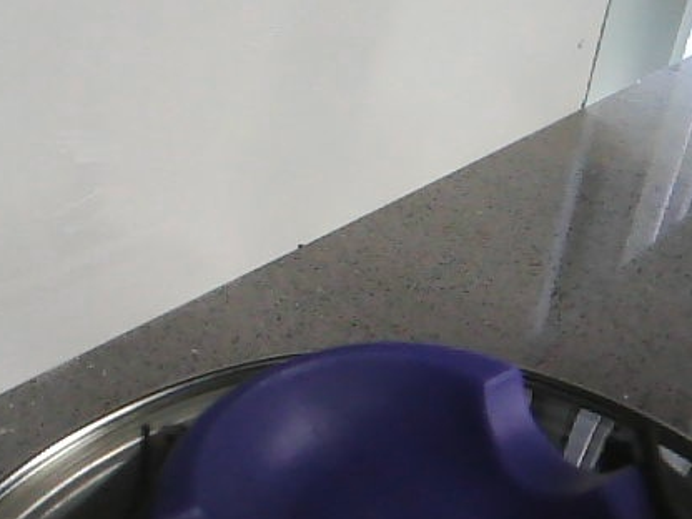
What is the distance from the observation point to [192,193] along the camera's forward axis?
40.6 cm

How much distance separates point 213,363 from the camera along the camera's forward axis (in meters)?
0.410

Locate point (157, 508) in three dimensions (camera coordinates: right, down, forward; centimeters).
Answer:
(-2.0, 2.7, 9.1)

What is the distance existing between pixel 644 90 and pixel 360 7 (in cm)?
43.3

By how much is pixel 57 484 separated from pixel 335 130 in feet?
1.068

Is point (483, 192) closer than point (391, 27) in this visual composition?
No

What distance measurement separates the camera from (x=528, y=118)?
0.645 m

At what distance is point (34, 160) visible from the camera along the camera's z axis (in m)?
0.336

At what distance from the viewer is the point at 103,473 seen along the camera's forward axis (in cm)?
17.4

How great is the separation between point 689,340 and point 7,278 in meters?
0.352

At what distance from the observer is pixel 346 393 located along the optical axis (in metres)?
0.111

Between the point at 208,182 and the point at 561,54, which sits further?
the point at 561,54

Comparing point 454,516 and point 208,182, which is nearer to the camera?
point 454,516

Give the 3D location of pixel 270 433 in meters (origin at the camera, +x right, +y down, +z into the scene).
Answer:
(-0.010, 0.022, 0.105)

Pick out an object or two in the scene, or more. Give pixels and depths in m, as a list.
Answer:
- blue lid knob (370, 474): 0.104 m
- steel-rimmed lid (20, 498): 0.167 m

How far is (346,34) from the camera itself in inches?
17.31

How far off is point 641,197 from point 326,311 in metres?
0.279

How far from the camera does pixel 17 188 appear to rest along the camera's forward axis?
0.337 meters
